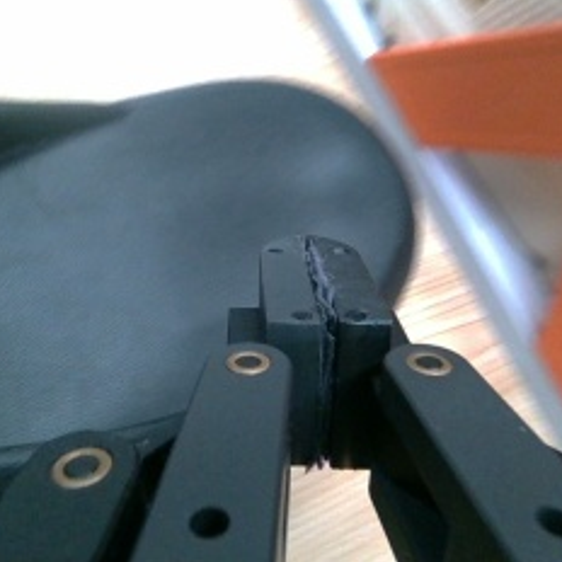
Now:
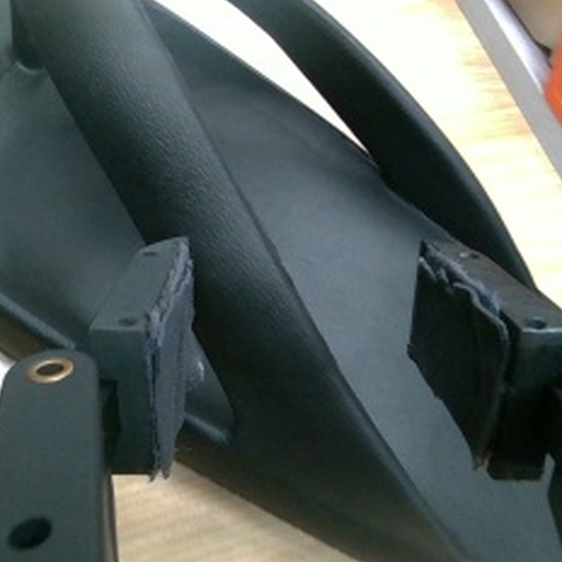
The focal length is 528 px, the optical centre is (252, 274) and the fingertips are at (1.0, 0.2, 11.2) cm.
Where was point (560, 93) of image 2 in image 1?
[557, 346]
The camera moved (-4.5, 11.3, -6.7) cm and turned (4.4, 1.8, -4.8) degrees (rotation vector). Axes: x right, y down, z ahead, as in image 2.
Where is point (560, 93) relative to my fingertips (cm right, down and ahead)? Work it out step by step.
Same point in image 1: (557, 346)
Lens distortion: small
Corrected for the turn = (557, 346) rotated by (-4.4, -1.8, 4.8) degrees = (531, 411)
Disparity in y = 411 - 93 = 318 px
Pixels from centre = 411 - 274 = 137 px
Depth = (focal length * move down - pixels from centre * move ahead) / disparity = (528 * 11.3 - 137 * (-6.7)) / 318 = (5966.4 - (-917.9)) / 318 = 6884.3 / 318 = 21.6 cm
Right of the camera: about 12.7 cm
Down from the camera: about -7.5 cm
Offset = (right, down, depth) - fingertips = (12.7, -7.5, 21.6) - (1.0, 0.2, 11.2) = (11.7, -7.7, 10.4) cm
Would closing now pinch that exact spot? no
